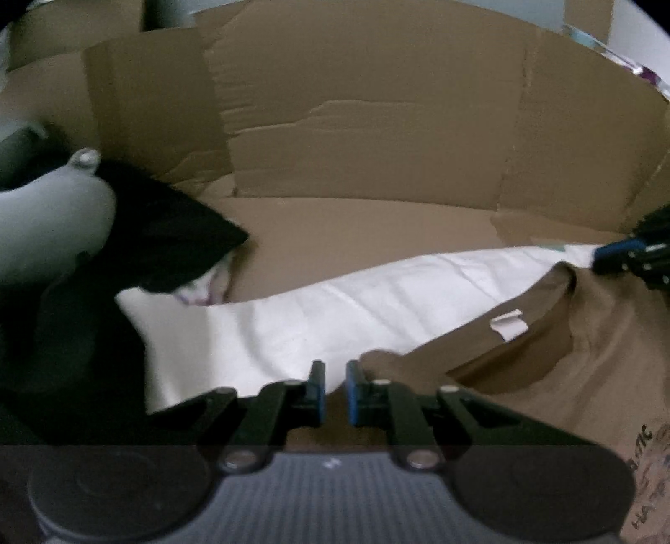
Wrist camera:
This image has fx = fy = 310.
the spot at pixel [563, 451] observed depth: 5 cm.
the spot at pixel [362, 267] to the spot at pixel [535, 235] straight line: 22 cm.
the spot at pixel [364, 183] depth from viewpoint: 30 cm.
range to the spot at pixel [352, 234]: 28 cm.
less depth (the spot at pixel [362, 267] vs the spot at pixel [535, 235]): The spot at pixel [362, 267].
